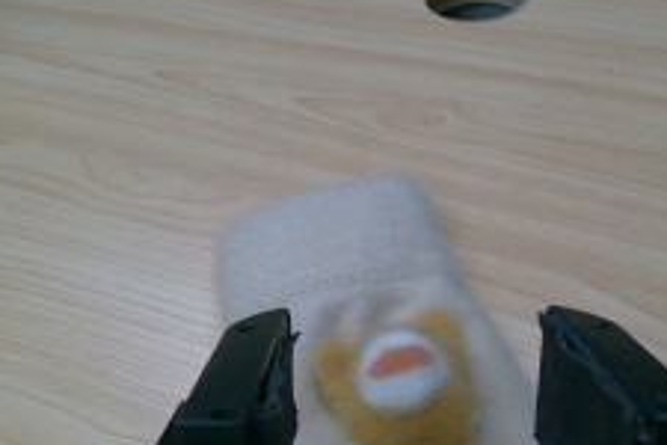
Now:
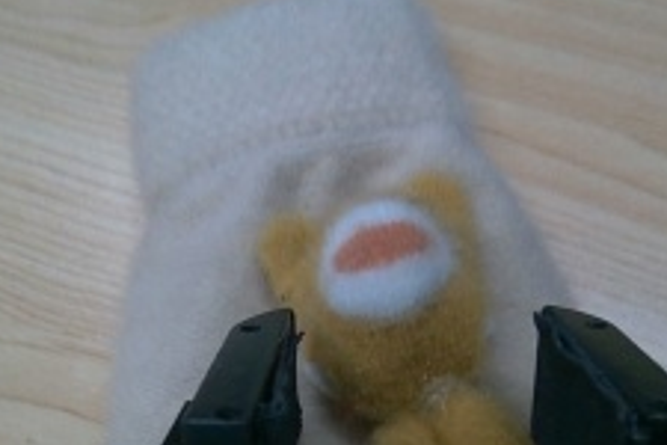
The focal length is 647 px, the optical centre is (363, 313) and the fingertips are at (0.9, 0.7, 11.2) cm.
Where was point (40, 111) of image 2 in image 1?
[143, 266]
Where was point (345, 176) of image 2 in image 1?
[372, 314]
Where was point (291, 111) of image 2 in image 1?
[333, 269]
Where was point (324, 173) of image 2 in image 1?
[357, 312]
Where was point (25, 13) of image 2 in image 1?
[131, 194]
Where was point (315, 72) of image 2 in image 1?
[350, 241]
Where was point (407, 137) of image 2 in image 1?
[416, 286]
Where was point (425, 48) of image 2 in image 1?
[426, 222]
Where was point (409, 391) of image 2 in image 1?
out of view
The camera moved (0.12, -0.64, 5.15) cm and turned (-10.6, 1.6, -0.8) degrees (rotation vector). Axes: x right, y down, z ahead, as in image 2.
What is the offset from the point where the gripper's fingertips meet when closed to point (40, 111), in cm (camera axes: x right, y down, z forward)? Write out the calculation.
In image 1: (143, 266)
Lens distortion: small
Corrected for the turn = (143, 266) rotated by (10.6, -1.6, 0.8) degrees = (117, 138)
Disparity in x = 117 - 40 = 77 px
Pixels from centre = 117 - 363 = -246 px
Depth = (focal length * move right - pixels from centre * move ahead) / disparity = (647 * 0.12 - (-246) * 5.15) / 77 = (77.64 - (-1266.9)) / 77 = 1344.54 / 77 = 17.5 cm
Right of the camera = (x - centre x) * depth / focal length = (40 - 363) * 17.5 / 647 = -8.7 cm
Down from the camera = (y - centre y) * depth / focal length = (111 - 313) * 17.5 / 647 = -5.5 cm
Offset = (right, down, depth) - fingertips = (-8.7, -5.5, 17.5) - (0.9, 0.7, 11.2) = (-9.6, -6.2, 6.3) cm
Between the fingers? no
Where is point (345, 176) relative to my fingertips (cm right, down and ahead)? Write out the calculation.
In image 1: (372, 314)
Lens distortion: small
Corrected for the turn = (372, 314) rotated by (10.6, -1.6, 0.8) degrees = (355, 193)
Disparity in y = 193 - 176 = 17 px
Pixels from centre = 193 - 313 = -120 px
Depth = (focal length * move down - pixels from centre * move ahead) / disparity = (647 * (-0.64) - (-120) * 5.15) / 17 = (-414.08 - (-618)) / 17 = 203.92 / 17 = 12.0 cm
Right of the camera = (x - centre x) * depth / focal length = (345 - 363) * 12.0 / 647 = -0.3 cm
Down from the camera = (y - centre y) * depth / focal length = (176 - 313) * 12.0 / 647 = -2.5 cm
Offset = (right, down, depth) - fingertips = (-0.3, -2.5, 12.0) - (0.9, 0.7, 11.2) = (-1.2, -3.2, 0.8) cm
Between the fingers? no
